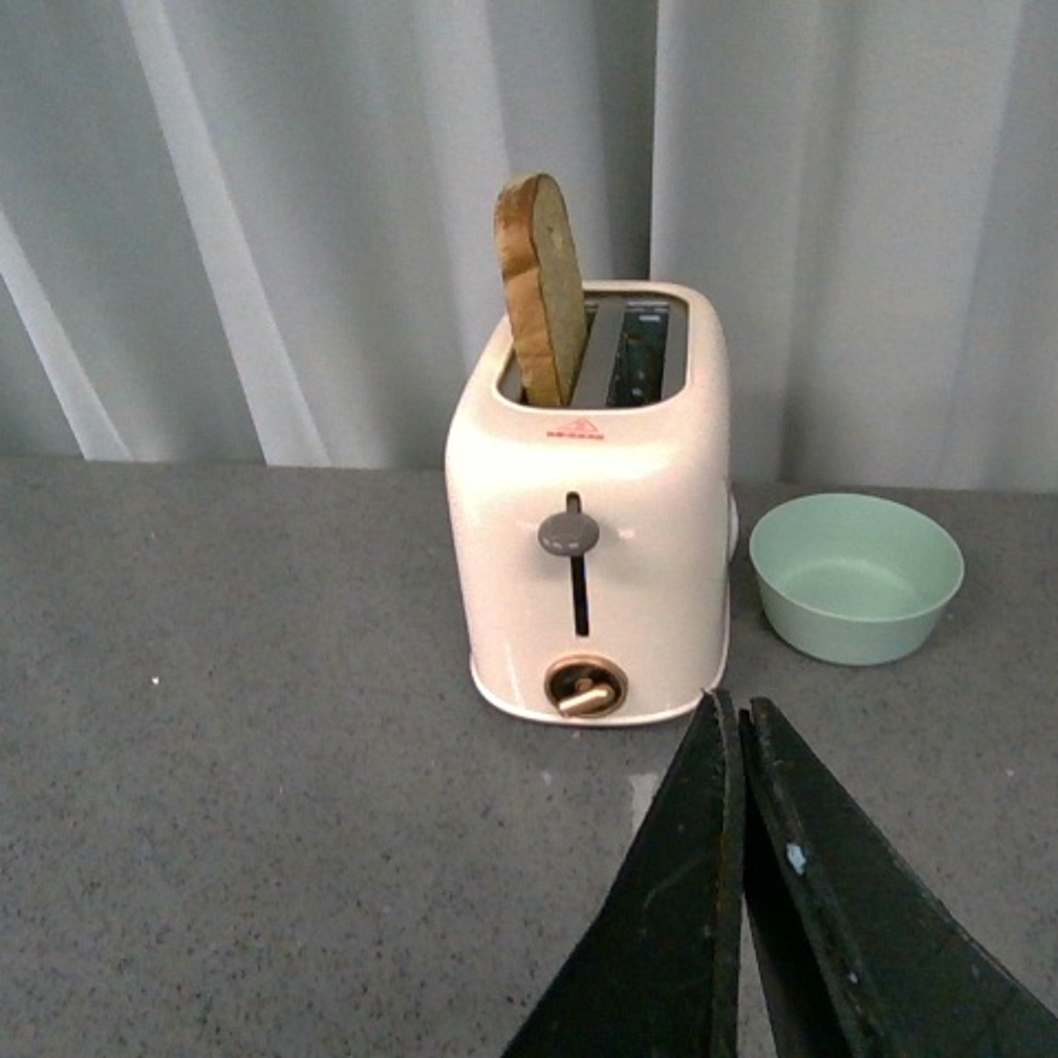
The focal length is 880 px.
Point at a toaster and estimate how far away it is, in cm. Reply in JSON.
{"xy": [591, 505], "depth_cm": 35.9}
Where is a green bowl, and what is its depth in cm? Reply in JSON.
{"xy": [860, 574], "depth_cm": 55.9}
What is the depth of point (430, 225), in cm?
57.7
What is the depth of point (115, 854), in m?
0.39
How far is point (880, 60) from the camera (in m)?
0.49
